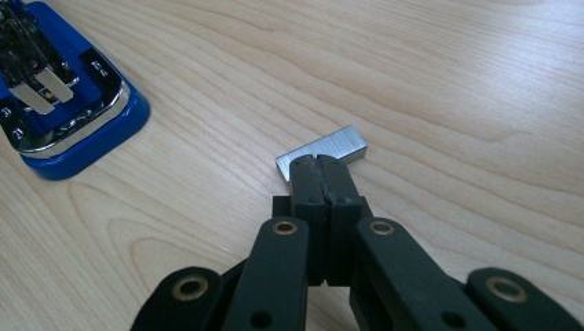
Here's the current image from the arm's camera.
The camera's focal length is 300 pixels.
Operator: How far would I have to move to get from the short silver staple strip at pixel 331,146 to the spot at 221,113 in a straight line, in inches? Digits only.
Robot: 2.3
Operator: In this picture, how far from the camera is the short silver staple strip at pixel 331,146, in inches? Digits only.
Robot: 4.8
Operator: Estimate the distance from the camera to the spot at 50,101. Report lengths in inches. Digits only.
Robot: 4.7
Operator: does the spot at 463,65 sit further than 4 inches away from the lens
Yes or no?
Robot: yes
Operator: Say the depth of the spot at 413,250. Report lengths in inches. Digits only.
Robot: 2.5
